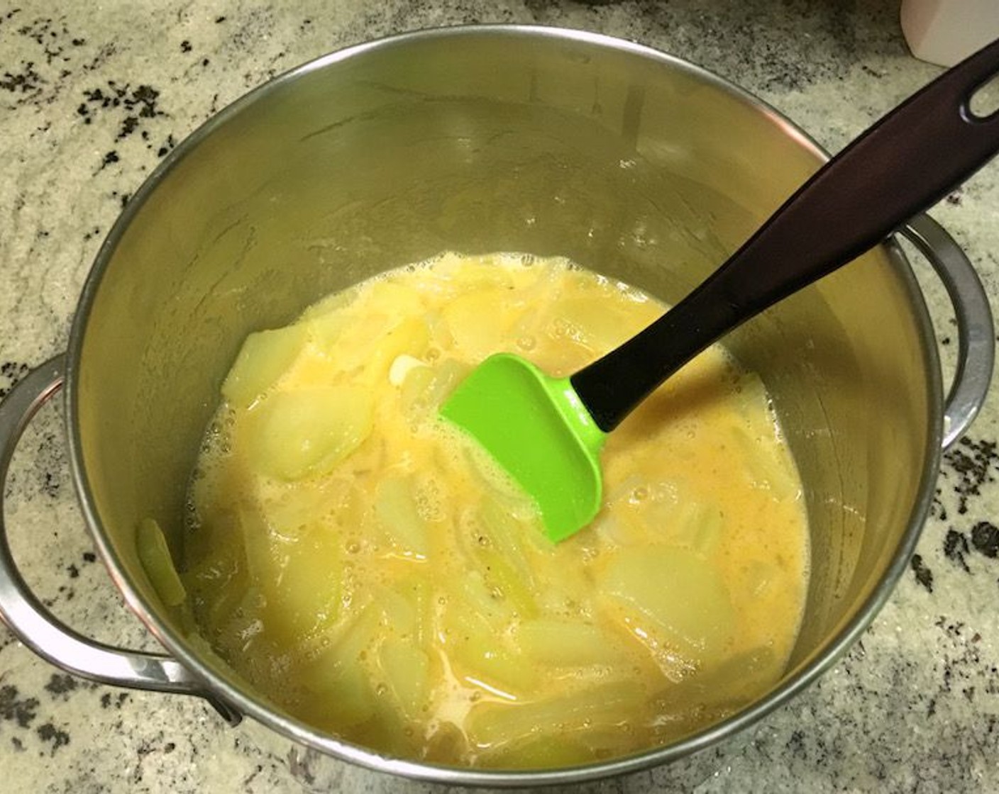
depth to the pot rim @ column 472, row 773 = 13.8 inches
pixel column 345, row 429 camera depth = 20.0 inches
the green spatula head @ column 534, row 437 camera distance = 19.3 inches
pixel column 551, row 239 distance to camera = 21.5 inches
